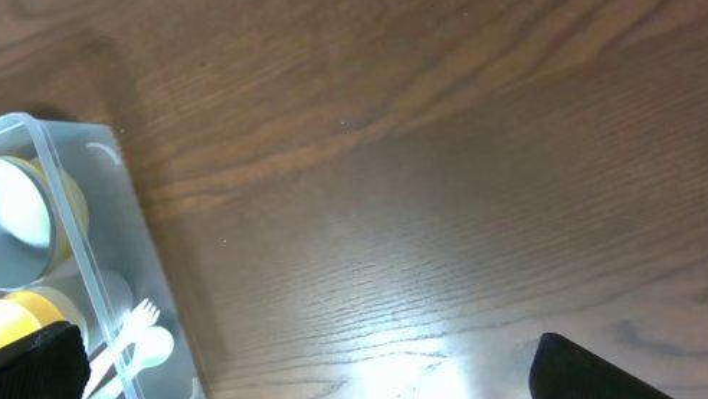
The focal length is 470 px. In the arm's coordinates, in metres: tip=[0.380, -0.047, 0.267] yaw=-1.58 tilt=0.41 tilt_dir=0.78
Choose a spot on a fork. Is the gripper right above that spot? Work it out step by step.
Fork: pixel (141, 317)
Going straight down, the gripper lands at: (411, 192)
Offset right in the image ≈ -0.211 m
Offset up in the image ≈ -0.107 m
Image right, in the arm's axes = (cos(yaw), sin(yaw)) = (cos(-1.58), sin(-1.58)) = (-0.009, -1.000)
Image up, in the arm's axes = (-sin(yaw), cos(yaw)) = (1.000, -0.009)
Move = offset right × image right + offset up × image up = -0.211 × (-0.009, -1.000) + (-0.107) × (1.000, -0.009) = (-0.105, 0.212) m
New position = tip + move = (0.380, -0.047) + (-0.105, 0.212) = (0.275, 0.165) m
Distance to move = √((-0.105)² + 0.212²) = 0.237 m
Lined up (within 0.02 m)? 0.237 ≥ 0.02, so no
